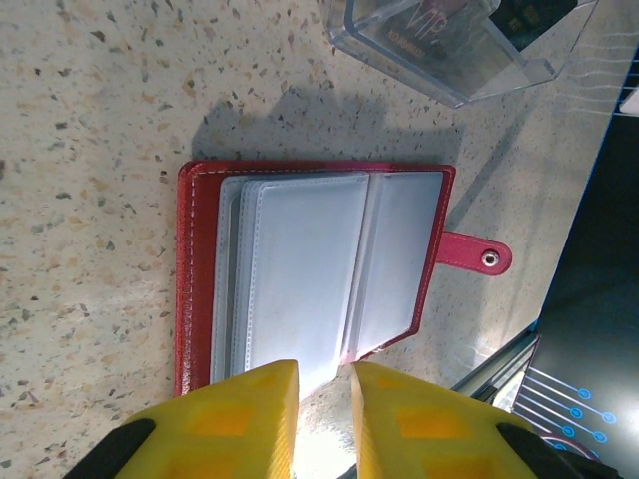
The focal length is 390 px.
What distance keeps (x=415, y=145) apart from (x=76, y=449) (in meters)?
0.179

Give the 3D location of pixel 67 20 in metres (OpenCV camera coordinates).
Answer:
(-0.053, -0.046, 0.080)

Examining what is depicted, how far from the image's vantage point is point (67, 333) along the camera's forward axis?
0.328 feet

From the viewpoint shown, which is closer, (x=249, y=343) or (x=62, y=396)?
(x=62, y=396)

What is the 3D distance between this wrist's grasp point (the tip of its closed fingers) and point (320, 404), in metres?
0.122

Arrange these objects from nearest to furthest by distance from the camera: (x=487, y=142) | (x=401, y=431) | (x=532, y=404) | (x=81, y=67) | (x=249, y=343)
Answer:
(x=401, y=431)
(x=81, y=67)
(x=249, y=343)
(x=487, y=142)
(x=532, y=404)

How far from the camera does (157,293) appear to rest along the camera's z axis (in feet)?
0.377

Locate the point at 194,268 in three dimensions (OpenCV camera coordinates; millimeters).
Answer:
(-37, 9, 114)

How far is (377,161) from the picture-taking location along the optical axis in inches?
6.83

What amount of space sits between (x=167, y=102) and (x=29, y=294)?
5.7 centimetres

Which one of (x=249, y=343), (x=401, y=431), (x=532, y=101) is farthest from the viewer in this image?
(x=532, y=101)

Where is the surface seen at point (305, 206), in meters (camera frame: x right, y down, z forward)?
(-0.005, -0.011, 0.131)

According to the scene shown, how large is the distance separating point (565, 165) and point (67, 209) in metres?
0.477

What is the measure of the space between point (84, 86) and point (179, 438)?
7.7cm

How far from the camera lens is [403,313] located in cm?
22.0

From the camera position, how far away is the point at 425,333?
28.0 centimetres

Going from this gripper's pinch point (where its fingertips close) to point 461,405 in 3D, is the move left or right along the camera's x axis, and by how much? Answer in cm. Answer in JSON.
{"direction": "right", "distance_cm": 2.4}

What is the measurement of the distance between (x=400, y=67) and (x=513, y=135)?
0.530 feet

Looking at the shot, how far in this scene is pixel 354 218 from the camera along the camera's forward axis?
0.153 metres

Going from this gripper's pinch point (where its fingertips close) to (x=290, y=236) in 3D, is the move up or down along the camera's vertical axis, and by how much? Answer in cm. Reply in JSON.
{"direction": "up", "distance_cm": 3.5}

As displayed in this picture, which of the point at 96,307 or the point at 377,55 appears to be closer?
the point at 96,307

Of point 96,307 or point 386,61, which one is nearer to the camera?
point 96,307

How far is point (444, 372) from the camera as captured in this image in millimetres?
342

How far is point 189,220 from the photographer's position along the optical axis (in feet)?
0.353

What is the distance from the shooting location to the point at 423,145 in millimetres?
197

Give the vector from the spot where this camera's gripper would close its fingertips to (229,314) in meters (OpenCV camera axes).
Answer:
(-0.030, -0.010, 0.033)

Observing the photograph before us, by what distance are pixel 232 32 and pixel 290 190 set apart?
0.047 m
